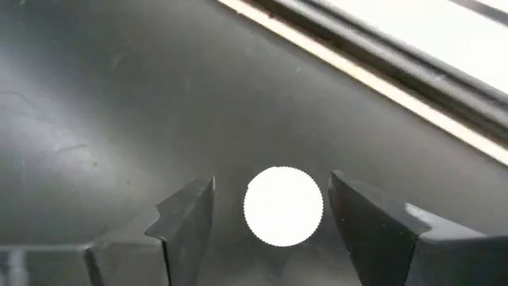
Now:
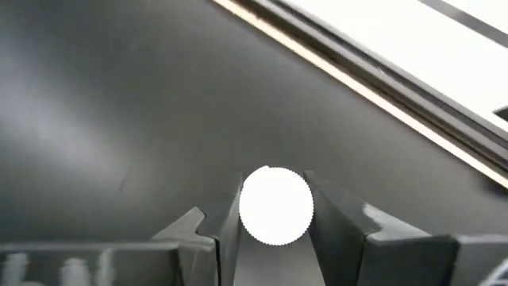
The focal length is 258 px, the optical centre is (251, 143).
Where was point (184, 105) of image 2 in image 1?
[179, 123]
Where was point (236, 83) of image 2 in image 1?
[243, 94]
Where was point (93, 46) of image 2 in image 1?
[73, 55]
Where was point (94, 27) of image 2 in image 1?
[75, 33]
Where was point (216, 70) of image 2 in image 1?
[217, 78]
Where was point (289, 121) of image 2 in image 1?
[311, 140]
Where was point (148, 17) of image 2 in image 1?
[138, 19]
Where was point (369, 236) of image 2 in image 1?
on the gripper
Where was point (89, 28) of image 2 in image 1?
[70, 35]
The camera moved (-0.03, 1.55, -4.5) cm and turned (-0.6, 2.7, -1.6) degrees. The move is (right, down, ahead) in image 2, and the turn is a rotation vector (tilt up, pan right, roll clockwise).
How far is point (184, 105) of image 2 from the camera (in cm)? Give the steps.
Same point in image 1: (179, 123)
Lens distortion: small
Corrected for the turn = (179, 123) rotated by (0.6, -2.7, 1.6) degrees = (166, 118)
Parallax in x = 166 - 184 = -18 px
Pixels from centre = 166 - 251 = -85 px
Depth = (focal length * move right - pixels from centre * move ahead) / parallax = (258 * (-0.03) - (-85) * (-4.5)) / (-18) = (-7.74 - 382.5) / (-18) = -390.24 / (-18) = 21.7 cm
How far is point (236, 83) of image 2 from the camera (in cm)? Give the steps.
Same point in image 1: (243, 94)
Lens distortion: small
Corrected for the turn = (243, 94) rotated by (0.6, -2.7, 1.6) degrees = (232, 91)
Parallax in y = 91 - 83 = 8 px, too small to triangulate
Depth by eye ≈ 22.7 cm
